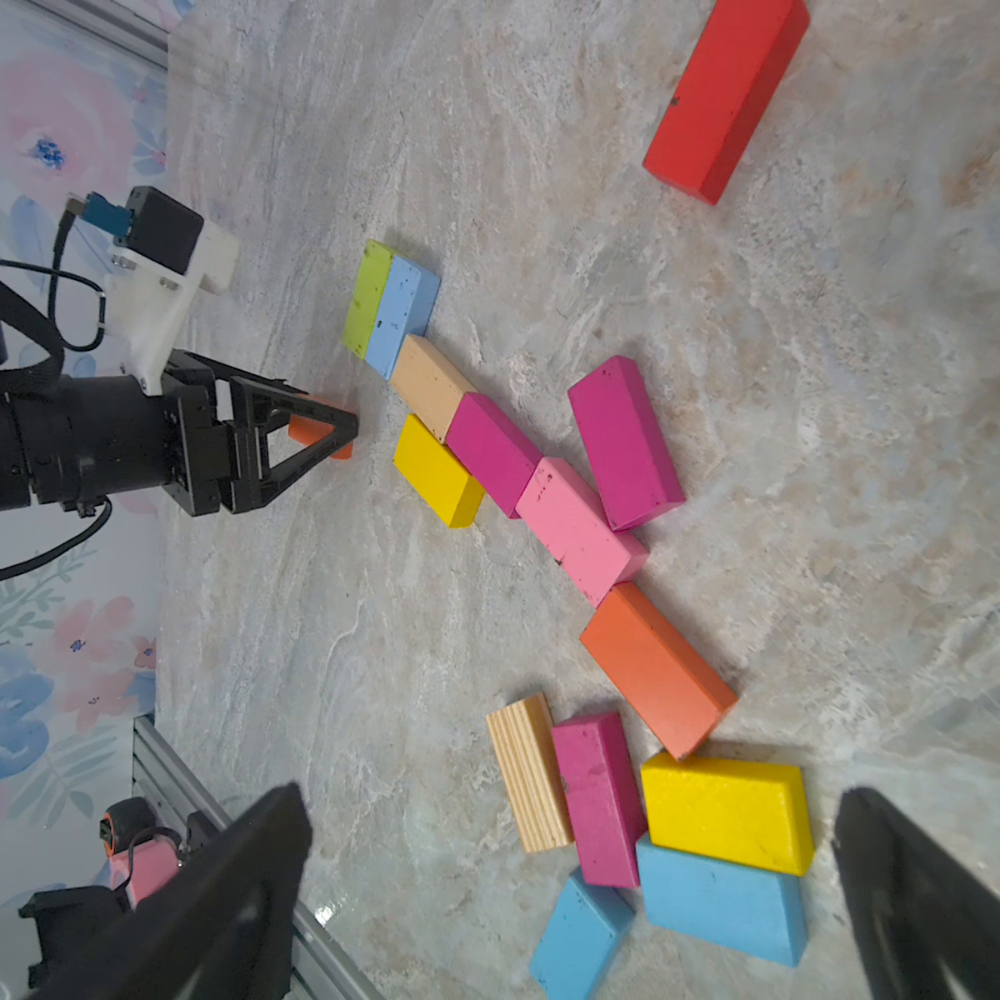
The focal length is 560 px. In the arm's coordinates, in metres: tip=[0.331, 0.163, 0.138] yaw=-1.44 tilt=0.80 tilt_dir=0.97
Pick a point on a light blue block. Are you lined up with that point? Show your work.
Light blue block: at (730, 904)
Going straight down, the gripper lands at: (806, 669)
Gap right in the picture ≈ -0.023 m
Gap up in the picture ≈ -0.078 m
Picture right, in the arm's axes = (cos(yaw), sin(yaw)) = (cos(-1.44), sin(-1.44)) = (0.130, -0.991)
Picture up, in the arm's axes = (-sin(yaw), cos(yaw)) = (0.991, 0.130)
Move = gap right · picture right + gap up · picture up = -0.023 · (0.130, -0.991) + (-0.078) · (0.991, 0.130) = (-0.080, 0.013) m
New position = tip + move = (0.331, 0.163) + (-0.080, 0.013) = (0.251, 0.176) m
Length of the move = √((-0.080)² + 0.013²) = 0.081 m
Lined up (within 0.02 m)? 0.081 ≥ 0.02, so no
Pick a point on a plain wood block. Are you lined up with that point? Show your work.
Plain wood block: at (519, 727)
Going straight down, the gripper lands at: (806, 669)
Gap right in the picture ≈ -0.127 m
Gap up in the picture ≈ -0.042 m
Picture right, in the arm's axes = (cos(yaw), sin(yaw)) = (cos(-1.44), sin(-1.44)) = (0.130, -0.991)
Picture up, in the arm's axes = (-sin(yaw), cos(yaw)) = (0.991, 0.130)
Move = gap right · picture right + gap up · picture up = -0.127 · (0.130, -0.991) + (-0.042) · (0.991, 0.130) = (-0.058, 0.120) m
New position = tip + move = (0.331, 0.163) + (-0.058, 0.120) = (0.273, 0.283) m
Length of the move = √((-0.058)² + 0.120²) = 0.133 m
Lined up (within 0.02 m)? 0.133 ≥ 0.02, so no
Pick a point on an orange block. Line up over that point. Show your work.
Orange block: at (642, 651)
Going straight down, the gripper lands at: (806, 669)
Gap right in the picture ≈ -0.057 m
Gap up in the picture ≈ 0.000 m
Picture right, in the arm's axes = (cos(yaw), sin(yaw)) = (cos(-1.44), sin(-1.44)) = (0.130, -0.991)
Picture up, in the arm's axes = (-sin(yaw), cos(yaw)) = (0.991, 0.130)
Move = gap right · picture right + gap up · picture up = -0.057 · (0.130, -0.991) + 0.000 · (0.991, 0.130) = (-0.007, 0.056) m
New position = tip + move = (0.331, 0.163) + (-0.007, 0.056) = (0.324, 0.219) m
Length of the move = √((-0.007)² + 0.056²) = 0.056 m
Lined up before moving (within 0.02 m)? 0.056 ≥ 0.02, so no
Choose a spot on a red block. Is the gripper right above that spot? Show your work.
Red block: at (763, 50)
Going straight down, the gripper lands at: (806, 669)
Gap right in the picture ≈ -0.007 m
Gap up in the picture ≈ 0.196 m
Picture right, in the arm's axes = (cos(yaw), sin(yaw)) = (cos(-1.44), sin(-1.44)) = (0.130, -0.991)
Picture up, in the arm's axes = (-sin(yaw), cos(yaw)) = (0.991, 0.130)
Move = gap right · picture right + gap up · picture up = -0.007 · (0.130, -0.991) + 0.196 · (0.991, 0.130) = (0.193, 0.032) m
New position = tip + move = (0.331, 0.163) + (0.193, 0.032) = (0.524, 0.195) m
Length of the move = √(0.193² + 0.032²) = 0.196 m
Lined up (within 0.02 m)? 0.196 ≥ 0.02, so no
